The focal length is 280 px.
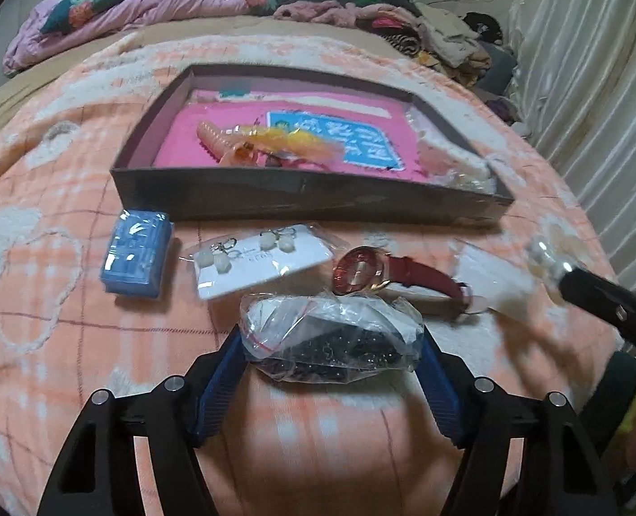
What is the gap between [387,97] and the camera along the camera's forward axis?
326 millimetres

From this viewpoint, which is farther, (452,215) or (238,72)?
(238,72)

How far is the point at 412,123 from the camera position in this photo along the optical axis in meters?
0.331

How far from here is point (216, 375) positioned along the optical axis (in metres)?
0.079

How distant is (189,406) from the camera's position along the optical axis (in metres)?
0.065

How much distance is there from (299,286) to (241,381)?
2.36 inches

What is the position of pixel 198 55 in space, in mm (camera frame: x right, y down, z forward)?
(-224, -374, 375)

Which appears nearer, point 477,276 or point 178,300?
point 178,300

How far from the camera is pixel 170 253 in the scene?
5.55 inches

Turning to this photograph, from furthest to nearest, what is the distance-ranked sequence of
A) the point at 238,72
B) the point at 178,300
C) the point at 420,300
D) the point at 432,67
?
the point at 432,67
the point at 238,72
the point at 420,300
the point at 178,300

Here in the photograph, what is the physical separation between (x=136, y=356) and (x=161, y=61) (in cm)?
50.2

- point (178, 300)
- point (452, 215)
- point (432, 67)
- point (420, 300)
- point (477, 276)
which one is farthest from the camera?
point (432, 67)

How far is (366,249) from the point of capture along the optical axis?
0.152m

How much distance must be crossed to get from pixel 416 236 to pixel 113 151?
262mm

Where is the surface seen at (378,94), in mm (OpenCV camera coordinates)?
(80, -221, 322)

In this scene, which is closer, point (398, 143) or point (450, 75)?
point (398, 143)

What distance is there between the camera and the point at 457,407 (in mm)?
64

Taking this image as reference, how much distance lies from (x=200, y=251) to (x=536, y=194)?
444mm

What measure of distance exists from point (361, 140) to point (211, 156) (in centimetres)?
14.3

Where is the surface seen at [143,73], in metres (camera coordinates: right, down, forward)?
(-0.271, -0.284, 0.291)

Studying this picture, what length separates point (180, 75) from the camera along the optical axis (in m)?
0.218

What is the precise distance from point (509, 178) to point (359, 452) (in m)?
0.384

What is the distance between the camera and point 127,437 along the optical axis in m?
0.054
